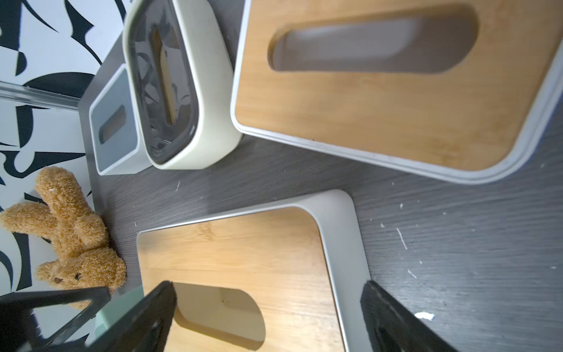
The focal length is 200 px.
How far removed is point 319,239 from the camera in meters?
0.097

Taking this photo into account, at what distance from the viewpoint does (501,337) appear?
0.130 metres

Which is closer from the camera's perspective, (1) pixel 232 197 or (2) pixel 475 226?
(2) pixel 475 226

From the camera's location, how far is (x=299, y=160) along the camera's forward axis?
7.99 inches

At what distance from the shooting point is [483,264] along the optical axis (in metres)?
0.133

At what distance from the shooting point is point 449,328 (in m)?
0.145

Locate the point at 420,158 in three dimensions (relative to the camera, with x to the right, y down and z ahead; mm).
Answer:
(78, -9, 103)

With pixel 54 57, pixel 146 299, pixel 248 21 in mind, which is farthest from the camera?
pixel 54 57

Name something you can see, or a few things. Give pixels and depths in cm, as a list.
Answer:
- bunny (72,243): 46.0 cm

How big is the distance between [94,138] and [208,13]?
300mm

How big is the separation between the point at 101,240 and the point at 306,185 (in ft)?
1.783

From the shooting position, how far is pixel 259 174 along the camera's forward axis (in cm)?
23.2

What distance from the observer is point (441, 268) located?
0.145 meters

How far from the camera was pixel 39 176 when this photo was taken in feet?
1.452

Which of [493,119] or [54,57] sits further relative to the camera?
[54,57]

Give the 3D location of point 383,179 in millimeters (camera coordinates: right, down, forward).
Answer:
(93, 2, 162)

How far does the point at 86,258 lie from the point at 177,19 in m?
0.522

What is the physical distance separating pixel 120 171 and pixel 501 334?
0.489 m
